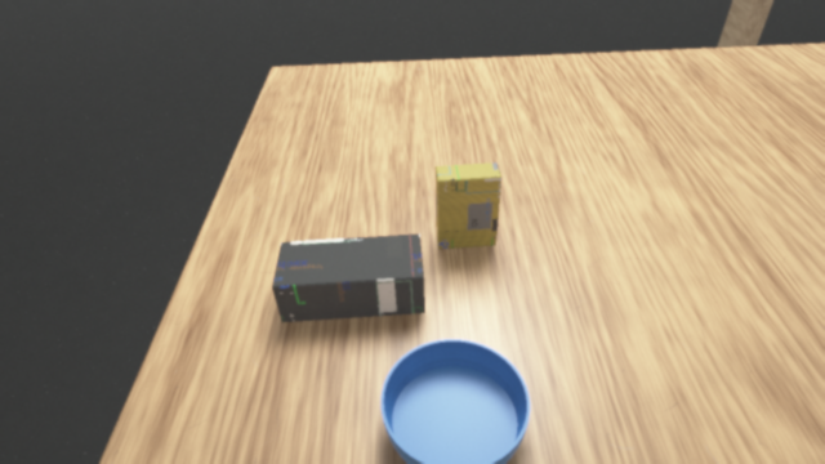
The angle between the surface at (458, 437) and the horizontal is 0 degrees.
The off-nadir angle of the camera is 50 degrees.
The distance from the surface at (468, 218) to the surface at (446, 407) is 13 centimetres.
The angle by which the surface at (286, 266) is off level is 0 degrees.
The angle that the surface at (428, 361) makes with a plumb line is 13 degrees.
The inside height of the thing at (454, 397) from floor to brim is 2 centimetres.
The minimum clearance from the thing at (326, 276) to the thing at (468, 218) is 2 centimetres.
